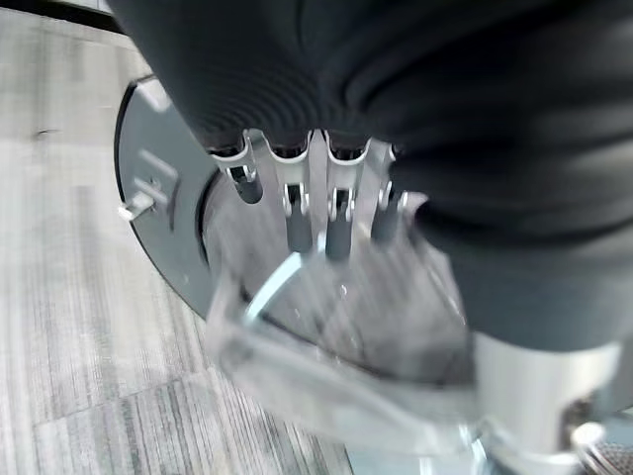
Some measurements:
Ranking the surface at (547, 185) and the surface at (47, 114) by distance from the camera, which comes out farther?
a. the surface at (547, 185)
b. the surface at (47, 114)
b
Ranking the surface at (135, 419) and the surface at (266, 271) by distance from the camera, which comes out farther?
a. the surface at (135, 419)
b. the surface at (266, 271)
a
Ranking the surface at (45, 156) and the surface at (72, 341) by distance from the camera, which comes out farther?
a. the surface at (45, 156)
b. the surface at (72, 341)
a
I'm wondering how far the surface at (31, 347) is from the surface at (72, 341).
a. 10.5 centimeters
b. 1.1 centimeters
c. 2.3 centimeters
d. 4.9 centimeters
d
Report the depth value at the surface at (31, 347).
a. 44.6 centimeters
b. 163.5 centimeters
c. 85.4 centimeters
a
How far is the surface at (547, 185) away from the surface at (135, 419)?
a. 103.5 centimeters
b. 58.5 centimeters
b
